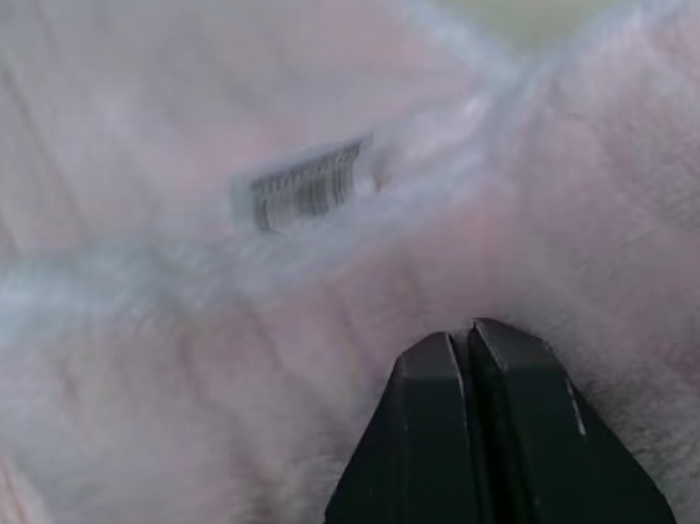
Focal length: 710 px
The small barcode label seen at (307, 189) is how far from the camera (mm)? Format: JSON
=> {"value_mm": 112}
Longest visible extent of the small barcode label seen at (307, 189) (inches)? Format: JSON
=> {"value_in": 0.7}
